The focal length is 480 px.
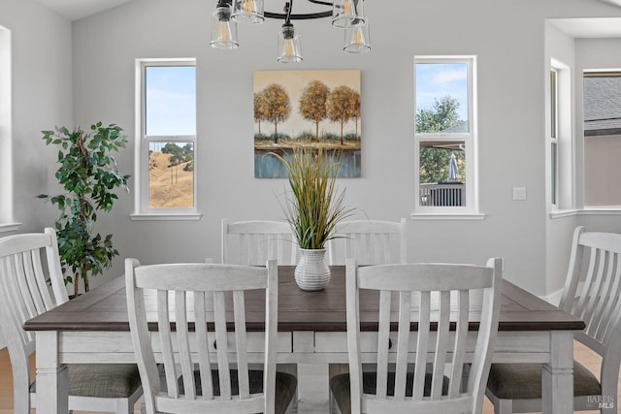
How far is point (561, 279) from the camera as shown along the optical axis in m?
4.31

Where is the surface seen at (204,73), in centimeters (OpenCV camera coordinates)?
(-88, -111, 398)

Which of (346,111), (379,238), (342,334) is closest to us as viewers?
(342,334)

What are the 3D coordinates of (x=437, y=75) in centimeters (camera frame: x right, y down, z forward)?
(109, -113, 411)

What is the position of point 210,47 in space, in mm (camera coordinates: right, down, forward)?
(-837, -1326, 3990)

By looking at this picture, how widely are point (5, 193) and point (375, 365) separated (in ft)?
9.17

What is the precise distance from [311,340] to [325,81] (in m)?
2.87

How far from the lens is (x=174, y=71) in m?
4.14

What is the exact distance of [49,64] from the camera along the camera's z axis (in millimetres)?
3713

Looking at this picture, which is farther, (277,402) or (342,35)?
(342,35)

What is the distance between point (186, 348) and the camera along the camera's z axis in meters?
1.28

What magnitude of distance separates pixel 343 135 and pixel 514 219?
5.22 feet

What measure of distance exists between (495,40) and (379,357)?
11.5 ft

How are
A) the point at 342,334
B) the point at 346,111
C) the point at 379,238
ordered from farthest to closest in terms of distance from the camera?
the point at 346,111
the point at 379,238
the point at 342,334

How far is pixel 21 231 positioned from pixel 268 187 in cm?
183

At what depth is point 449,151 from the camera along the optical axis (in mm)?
4137

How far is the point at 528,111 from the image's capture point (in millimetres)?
3965

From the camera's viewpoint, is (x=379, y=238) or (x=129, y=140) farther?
(x=129, y=140)

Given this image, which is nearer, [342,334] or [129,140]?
[342,334]

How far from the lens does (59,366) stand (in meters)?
1.44

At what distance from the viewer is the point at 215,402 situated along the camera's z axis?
132 centimetres

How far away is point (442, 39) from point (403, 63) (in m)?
0.39

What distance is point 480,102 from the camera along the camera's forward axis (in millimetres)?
3982
